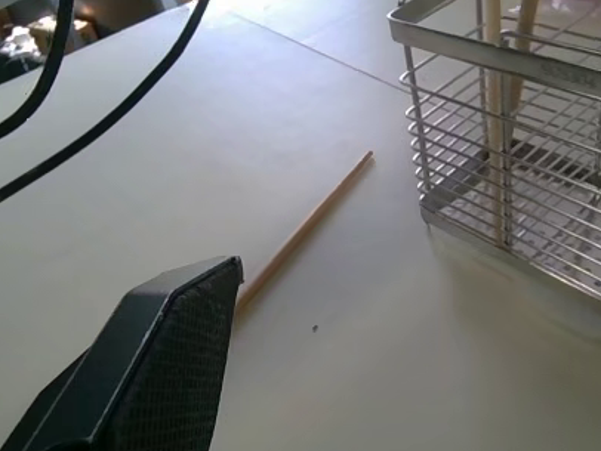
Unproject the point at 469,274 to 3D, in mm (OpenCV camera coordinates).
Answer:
(98, 29, 330)

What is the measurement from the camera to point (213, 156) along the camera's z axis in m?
0.49

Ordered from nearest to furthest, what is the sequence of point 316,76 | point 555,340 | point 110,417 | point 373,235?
point 110,417 < point 555,340 < point 373,235 < point 316,76

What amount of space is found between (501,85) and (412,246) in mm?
134

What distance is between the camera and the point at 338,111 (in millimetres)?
500

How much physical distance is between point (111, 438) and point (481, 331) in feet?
0.87

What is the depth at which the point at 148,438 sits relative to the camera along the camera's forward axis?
66mm

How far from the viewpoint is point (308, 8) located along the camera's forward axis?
687 millimetres

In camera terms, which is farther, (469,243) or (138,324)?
(469,243)

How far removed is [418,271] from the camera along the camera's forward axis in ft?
1.12

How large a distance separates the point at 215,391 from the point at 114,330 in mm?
23

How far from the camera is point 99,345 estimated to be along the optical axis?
0.232 feet

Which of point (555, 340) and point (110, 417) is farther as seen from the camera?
point (555, 340)

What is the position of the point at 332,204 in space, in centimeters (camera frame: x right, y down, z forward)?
(2.3, -1.4, 40.7)

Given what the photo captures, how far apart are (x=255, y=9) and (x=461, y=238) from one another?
0.48 meters

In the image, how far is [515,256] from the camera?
0.32 meters

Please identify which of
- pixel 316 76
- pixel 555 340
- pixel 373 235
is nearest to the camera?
pixel 555 340

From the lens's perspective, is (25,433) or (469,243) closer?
(25,433)

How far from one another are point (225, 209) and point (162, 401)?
36.3 centimetres

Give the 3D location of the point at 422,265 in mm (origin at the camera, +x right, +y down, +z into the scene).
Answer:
(73, 24, 345)

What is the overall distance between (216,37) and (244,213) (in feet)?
1.08

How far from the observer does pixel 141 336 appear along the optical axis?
0.07m

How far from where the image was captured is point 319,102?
0.52 m
